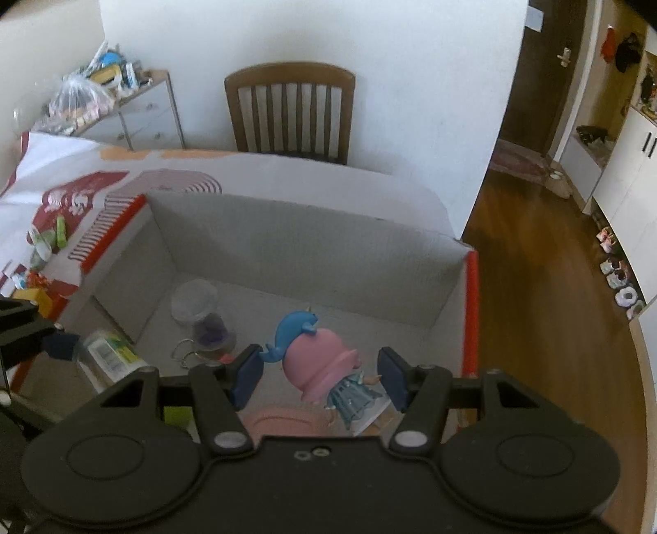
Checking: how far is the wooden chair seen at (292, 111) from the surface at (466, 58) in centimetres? 65.4cm.
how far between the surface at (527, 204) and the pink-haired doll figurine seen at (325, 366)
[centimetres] 216.7cm.
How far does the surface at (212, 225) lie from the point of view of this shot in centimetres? 25.0cm.
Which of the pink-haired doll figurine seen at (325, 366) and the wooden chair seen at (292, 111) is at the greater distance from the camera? The wooden chair.
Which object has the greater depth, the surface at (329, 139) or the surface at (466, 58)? The surface at (329, 139).
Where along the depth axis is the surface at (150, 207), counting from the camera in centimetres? 24.7cm.
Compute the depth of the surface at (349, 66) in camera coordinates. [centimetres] 84.1cm.
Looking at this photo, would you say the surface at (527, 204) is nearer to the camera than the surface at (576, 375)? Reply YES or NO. NO.
